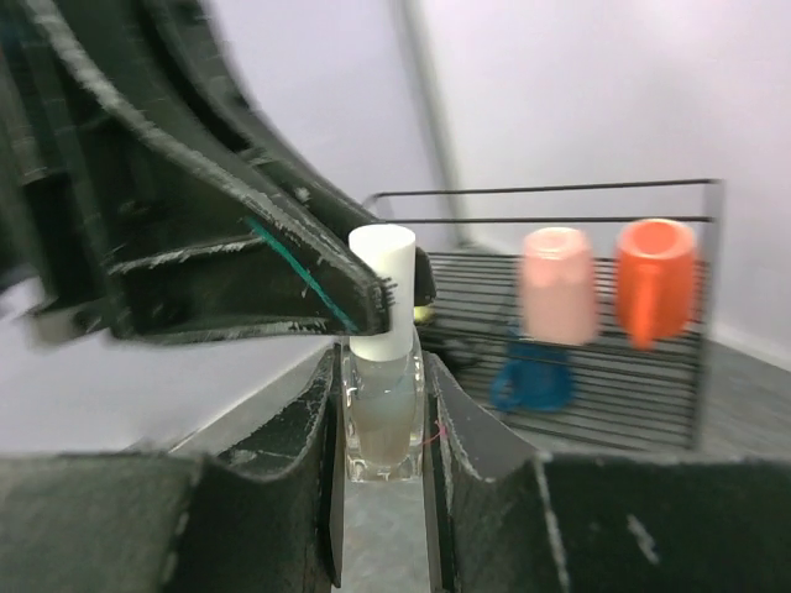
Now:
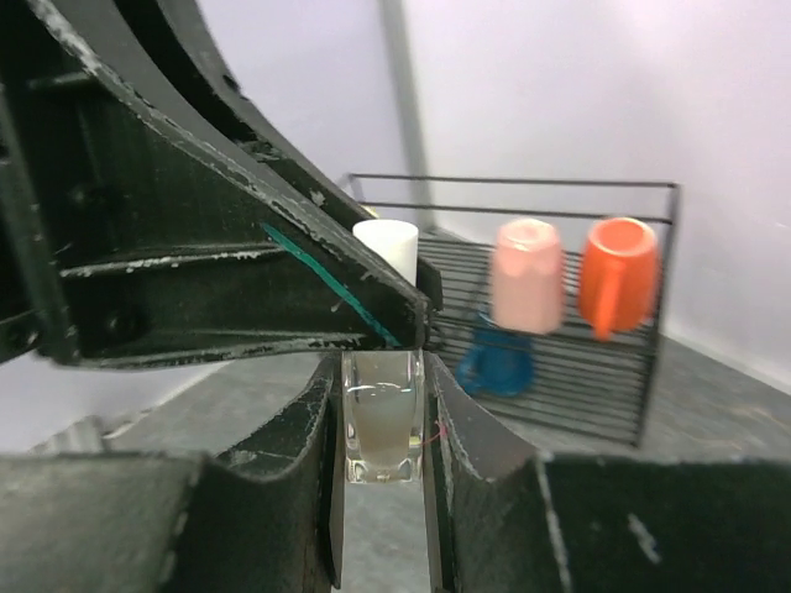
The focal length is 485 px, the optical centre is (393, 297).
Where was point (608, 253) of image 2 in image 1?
[642, 257]
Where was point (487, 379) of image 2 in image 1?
[524, 395]
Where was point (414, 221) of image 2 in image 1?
[447, 236]
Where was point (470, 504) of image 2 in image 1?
on the gripper
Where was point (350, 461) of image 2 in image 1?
moved
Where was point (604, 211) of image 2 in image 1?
[641, 214]
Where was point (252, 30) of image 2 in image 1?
[275, 61]
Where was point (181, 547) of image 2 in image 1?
on the gripper
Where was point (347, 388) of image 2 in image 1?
moved
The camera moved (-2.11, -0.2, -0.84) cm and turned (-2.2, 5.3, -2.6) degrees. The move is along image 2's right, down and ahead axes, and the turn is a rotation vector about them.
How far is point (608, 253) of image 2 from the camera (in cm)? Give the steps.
In image 1: (642, 257)
Lens distortion: small
Without the rotation = (642, 257) rotated by (2.2, -5.3, 2.6) degrees = (590, 250)
Shift in x = 590 - 608 = -18 px
Pixels from centre = 590 - 393 = 197 px
Depth = (focal length * move right - pixels from centre * move ahead) / shift = (485 * (-2.11) - 197 * (-0.84)) / (-18) = (-1023.35 - (-165.48)) / (-18) = -857.87 / (-18) = 47.7 cm
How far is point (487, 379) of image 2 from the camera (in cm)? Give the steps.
In image 1: (524, 395)
Lens distortion: small
Without the rotation = (524, 395) rotated by (2.2, -5.3, 2.6) degrees = (472, 379)
Shift in x = 472 - 487 = -15 px
Pixels from centre = 472 - 393 = 79 px
Depth = (focal length * move right - pixels from centre * move ahead) / shift = (485 * (-2.11) - 79 * (-0.84)) / (-15) = (-1023.35 - (-66.36)) / (-15) = -956.99 / (-15) = 63.8 cm
